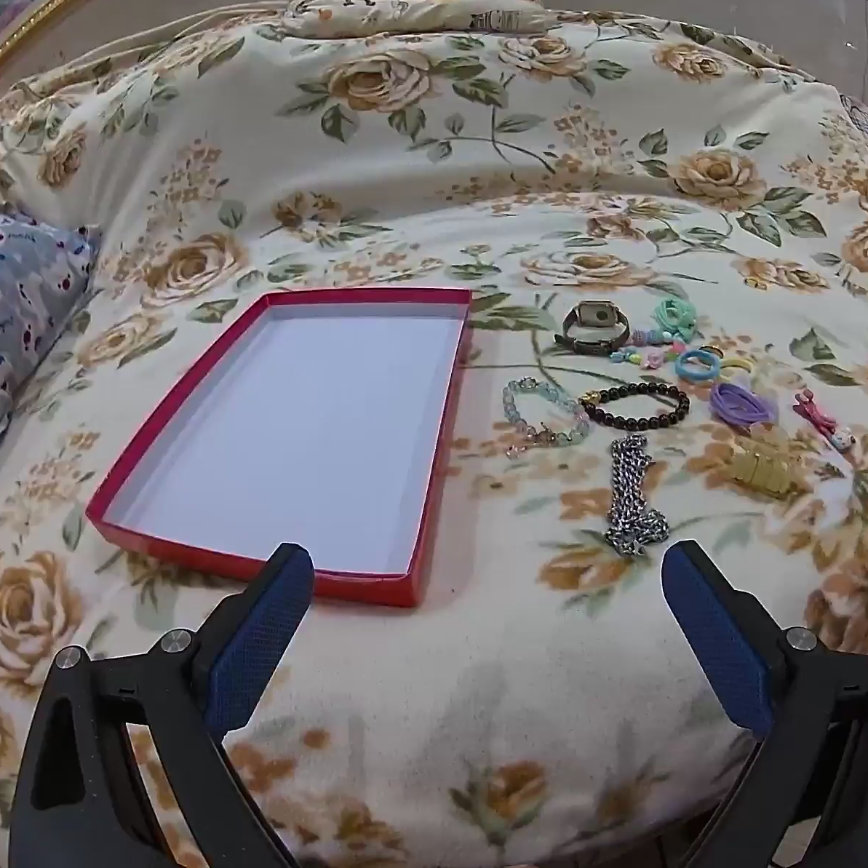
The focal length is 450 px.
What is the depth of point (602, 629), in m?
0.166
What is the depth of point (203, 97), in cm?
44.6
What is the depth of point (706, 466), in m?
0.236
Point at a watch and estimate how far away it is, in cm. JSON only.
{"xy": [591, 314], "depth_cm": 38.4}
